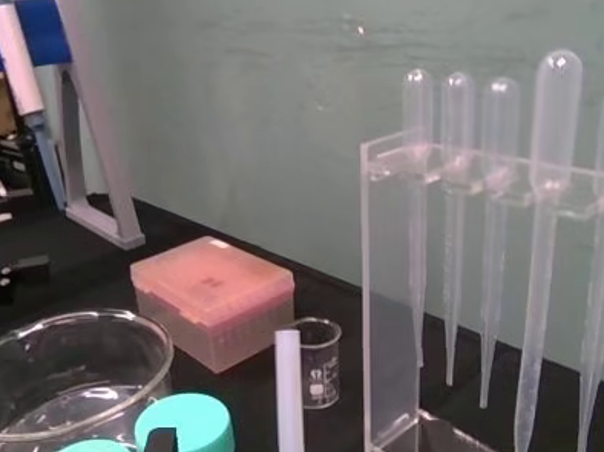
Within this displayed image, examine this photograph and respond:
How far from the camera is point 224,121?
1089 mm

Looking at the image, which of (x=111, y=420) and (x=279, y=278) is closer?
(x=111, y=420)

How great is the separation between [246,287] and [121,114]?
3.434 ft

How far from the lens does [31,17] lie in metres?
0.597

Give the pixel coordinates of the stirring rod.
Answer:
(288, 440)

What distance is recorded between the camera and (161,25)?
3.756 ft

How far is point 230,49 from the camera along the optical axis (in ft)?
3.329

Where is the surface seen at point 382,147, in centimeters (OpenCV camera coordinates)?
(3.8, -3.7, 29.3)

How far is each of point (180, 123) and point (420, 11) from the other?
2.006 feet

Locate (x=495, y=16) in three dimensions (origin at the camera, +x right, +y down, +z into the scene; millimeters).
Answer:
(208, -227, 666)

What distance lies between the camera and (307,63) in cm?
89.4

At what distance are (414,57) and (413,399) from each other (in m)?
0.506

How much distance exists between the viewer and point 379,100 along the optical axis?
2.688 ft

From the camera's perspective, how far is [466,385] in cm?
41.3

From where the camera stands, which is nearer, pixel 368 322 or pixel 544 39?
pixel 368 322

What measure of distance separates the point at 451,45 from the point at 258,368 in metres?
0.465

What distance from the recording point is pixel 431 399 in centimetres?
40.1

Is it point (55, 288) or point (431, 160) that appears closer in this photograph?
point (431, 160)
